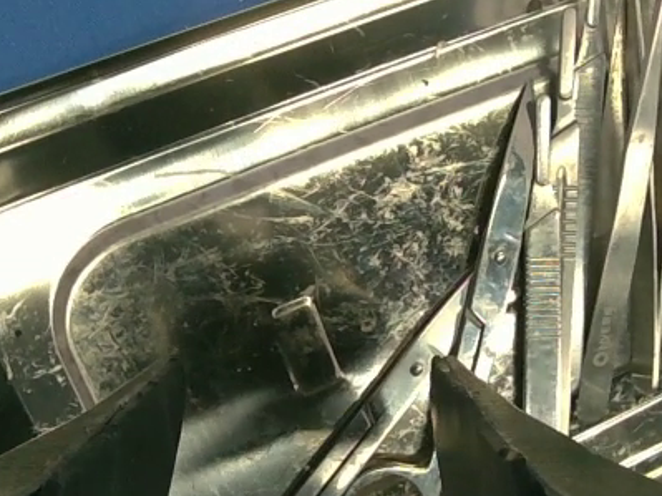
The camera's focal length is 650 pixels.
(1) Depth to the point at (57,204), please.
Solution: The point at (57,204) is at a depth of 0.156 metres.
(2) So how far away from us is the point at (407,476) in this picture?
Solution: The camera is separated from the point at (407,476) by 0.180 metres.
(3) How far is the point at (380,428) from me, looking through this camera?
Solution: In camera coordinates, the point at (380,428) has a depth of 0.177 metres.
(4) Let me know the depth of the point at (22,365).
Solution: The point at (22,365) is at a depth of 0.159 metres.
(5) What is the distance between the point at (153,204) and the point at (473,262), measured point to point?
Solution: The point at (153,204) and the point at (473,262) sit about 0.086 metres from each other.
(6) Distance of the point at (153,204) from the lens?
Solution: The depth of the point at (153,204) is 0.160 metres.
